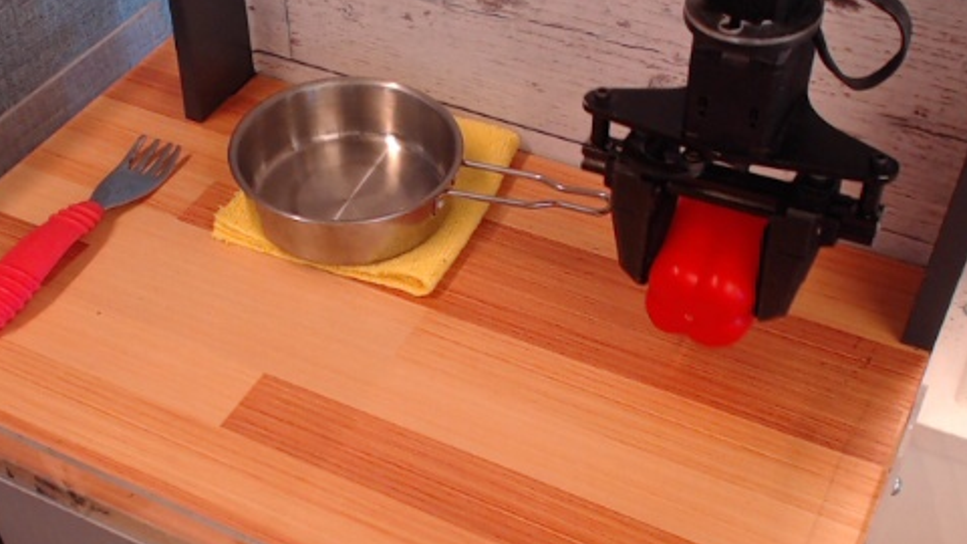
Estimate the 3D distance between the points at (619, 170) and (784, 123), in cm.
5.5
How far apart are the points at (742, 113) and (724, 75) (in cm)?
1.4
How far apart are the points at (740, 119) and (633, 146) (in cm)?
4.4
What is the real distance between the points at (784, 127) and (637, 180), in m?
0.050
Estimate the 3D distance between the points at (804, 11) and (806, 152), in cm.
4.6
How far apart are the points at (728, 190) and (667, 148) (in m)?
0.028
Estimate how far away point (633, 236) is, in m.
0.428
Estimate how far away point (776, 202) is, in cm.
40.0
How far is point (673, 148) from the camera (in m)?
0.422
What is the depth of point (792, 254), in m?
0.399
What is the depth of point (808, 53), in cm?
39.3
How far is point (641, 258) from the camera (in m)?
0.434
